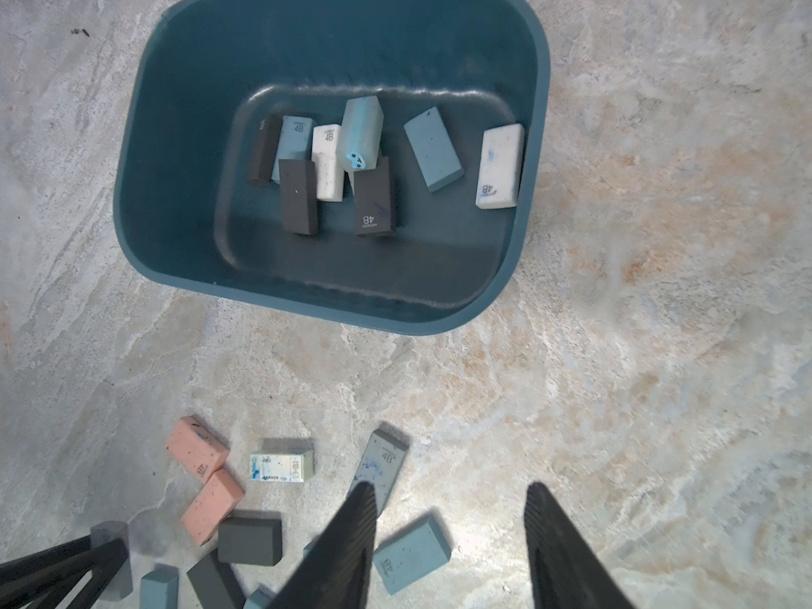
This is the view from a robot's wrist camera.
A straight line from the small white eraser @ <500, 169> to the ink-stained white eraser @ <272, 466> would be 9 inches long.
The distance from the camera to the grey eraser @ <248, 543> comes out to 9 inches.
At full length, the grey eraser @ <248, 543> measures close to 2 inches.
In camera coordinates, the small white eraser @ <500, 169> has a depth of 8 inches.
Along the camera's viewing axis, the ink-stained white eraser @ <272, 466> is 9 inches out.
